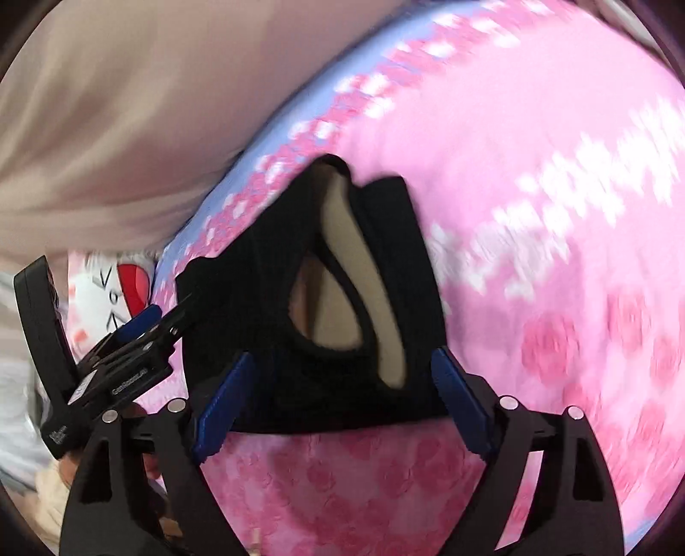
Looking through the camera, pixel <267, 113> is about 37cm away.
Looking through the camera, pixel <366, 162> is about 24cm away.
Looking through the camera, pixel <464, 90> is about 18cm away.
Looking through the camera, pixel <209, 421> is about 7cm away.
